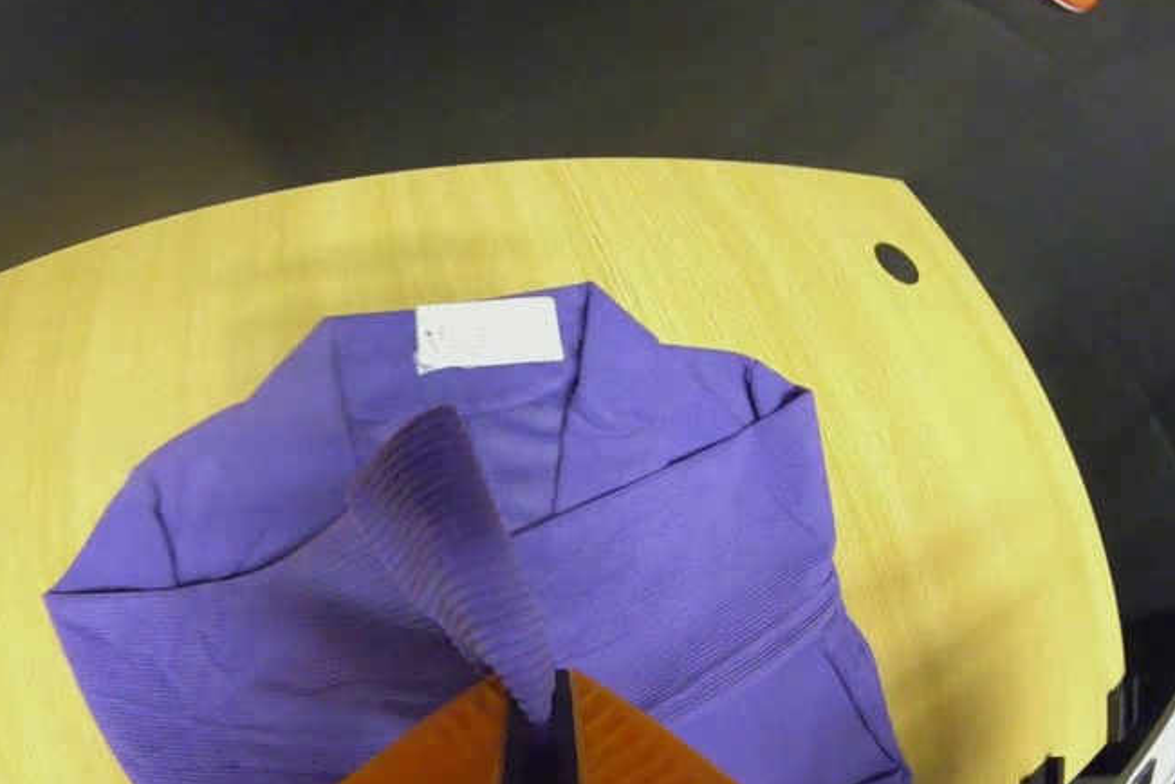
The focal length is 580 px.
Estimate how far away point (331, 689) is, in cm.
23.4
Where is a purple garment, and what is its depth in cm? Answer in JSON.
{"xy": [291, 600], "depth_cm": 24.7}
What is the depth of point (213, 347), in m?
0.318
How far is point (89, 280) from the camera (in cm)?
33.7
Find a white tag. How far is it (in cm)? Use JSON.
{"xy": [475, 335], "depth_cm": 30.6}
